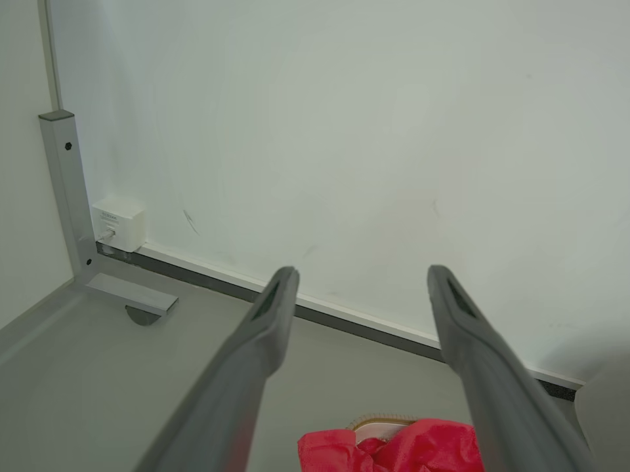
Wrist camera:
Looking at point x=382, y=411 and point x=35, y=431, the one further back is point x=382, y=411.
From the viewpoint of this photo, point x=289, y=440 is 55.2 cm away.
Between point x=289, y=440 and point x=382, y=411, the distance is 19.8 cm.
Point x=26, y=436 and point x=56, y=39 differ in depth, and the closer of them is point x=26, y=436.
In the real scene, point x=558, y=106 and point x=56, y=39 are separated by 88.1 cm, point to point.
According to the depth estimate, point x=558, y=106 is 46.2 cm from the camera.
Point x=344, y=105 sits 54.9 cm from the camera.
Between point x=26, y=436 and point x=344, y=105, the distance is 72.1 cm.
